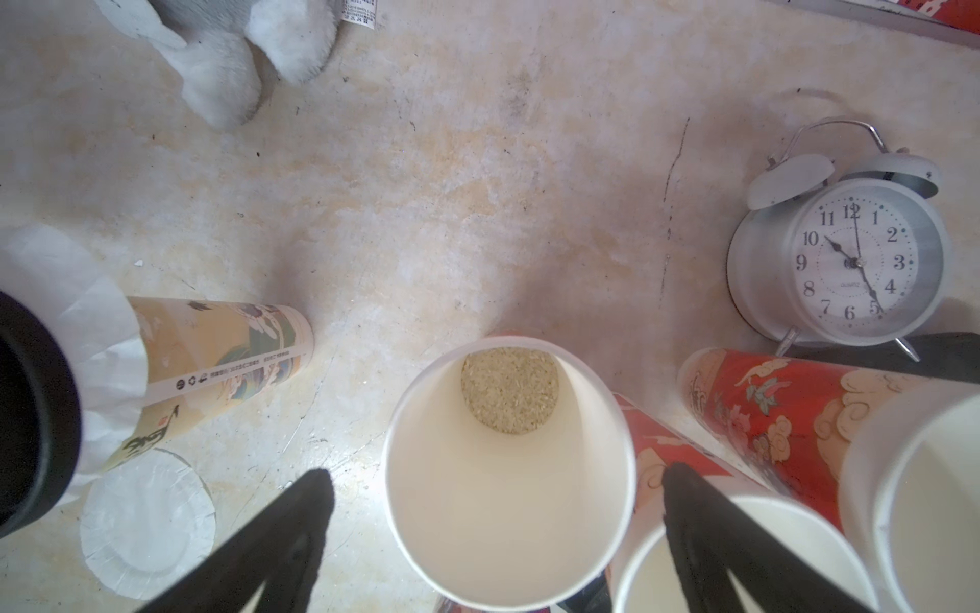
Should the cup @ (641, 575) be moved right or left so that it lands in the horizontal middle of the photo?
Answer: Left
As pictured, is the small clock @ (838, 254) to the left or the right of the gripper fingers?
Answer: Right
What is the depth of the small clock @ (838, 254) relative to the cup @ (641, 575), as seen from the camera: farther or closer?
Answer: Farther
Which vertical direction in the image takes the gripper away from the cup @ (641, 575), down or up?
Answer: Up
